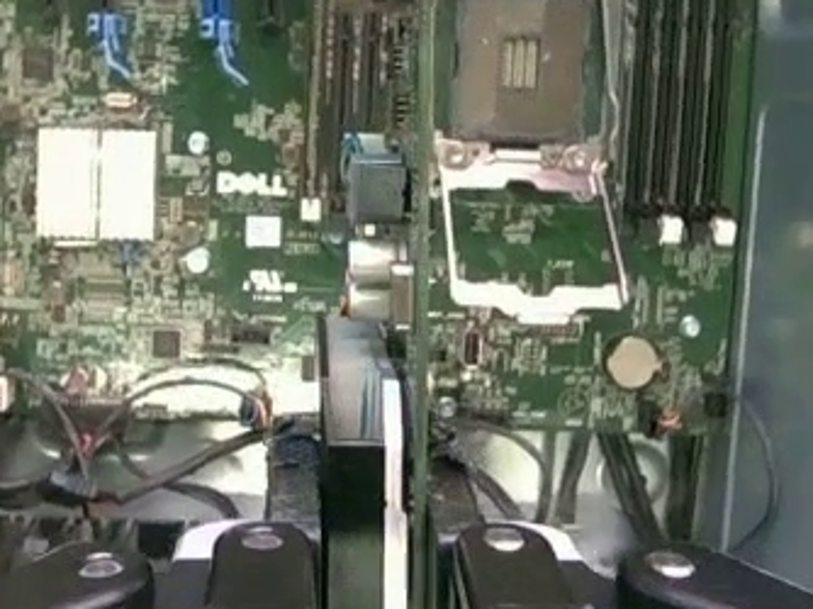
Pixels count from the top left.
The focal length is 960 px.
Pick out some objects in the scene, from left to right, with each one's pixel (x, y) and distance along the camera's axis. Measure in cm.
black memory slot: [356, 59]; 36.2 cm
black memory slot: [373, 49]; 36.2 cm

